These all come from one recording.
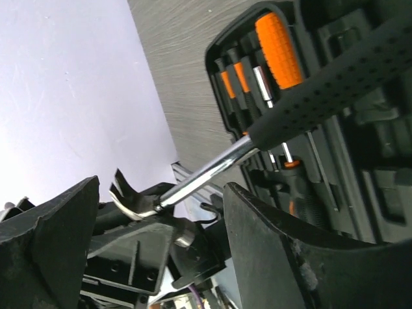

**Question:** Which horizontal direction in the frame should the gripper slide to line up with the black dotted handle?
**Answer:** right

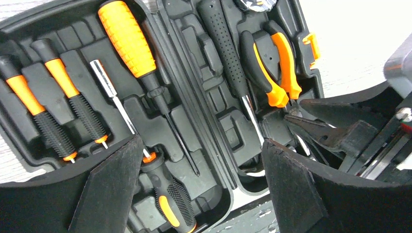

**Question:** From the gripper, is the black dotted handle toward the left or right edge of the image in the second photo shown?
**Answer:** left

